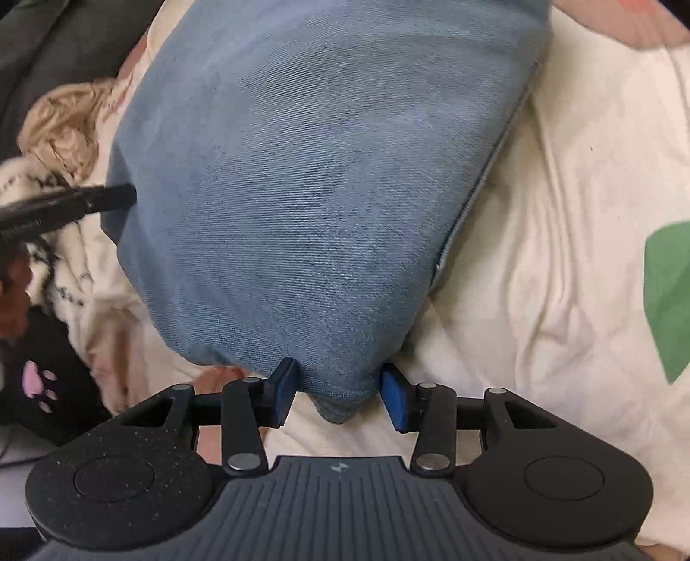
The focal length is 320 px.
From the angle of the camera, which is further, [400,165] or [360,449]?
[360,449]

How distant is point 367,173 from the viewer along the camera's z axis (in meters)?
0.12

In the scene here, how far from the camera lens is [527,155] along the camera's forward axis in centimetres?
12.7

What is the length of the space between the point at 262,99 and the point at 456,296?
0.13 m

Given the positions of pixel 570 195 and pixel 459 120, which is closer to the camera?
pixel 459 120

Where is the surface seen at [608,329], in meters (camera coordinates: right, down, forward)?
(0.131, 0.018, 0.113)

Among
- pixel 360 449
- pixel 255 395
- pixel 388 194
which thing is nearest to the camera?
pixel 255 395

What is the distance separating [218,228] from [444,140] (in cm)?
11.3

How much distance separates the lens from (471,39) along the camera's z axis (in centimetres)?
8.9

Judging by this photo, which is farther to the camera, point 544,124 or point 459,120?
point 544,124

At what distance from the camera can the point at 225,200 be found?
5.82 inches

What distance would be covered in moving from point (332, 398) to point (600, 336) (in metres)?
0.14

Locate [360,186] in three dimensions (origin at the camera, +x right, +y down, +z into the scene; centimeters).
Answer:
(0.9, -4.0, 11.7)

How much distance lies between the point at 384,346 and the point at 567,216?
108mm

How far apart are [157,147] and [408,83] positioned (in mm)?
164

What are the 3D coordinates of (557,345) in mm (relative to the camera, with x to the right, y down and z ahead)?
(105, 26, 125)

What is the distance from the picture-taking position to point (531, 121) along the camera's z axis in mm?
124

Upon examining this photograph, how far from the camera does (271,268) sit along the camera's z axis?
14.1 cm

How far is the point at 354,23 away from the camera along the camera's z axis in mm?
101

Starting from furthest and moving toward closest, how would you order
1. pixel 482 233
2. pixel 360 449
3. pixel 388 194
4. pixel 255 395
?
pixel 360 449 > pixel 482 233 > pixel 388 194 > pixel 255 395

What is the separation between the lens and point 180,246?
6.87 inches

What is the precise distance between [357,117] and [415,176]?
3.3 cm

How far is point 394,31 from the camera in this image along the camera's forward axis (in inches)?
3.77
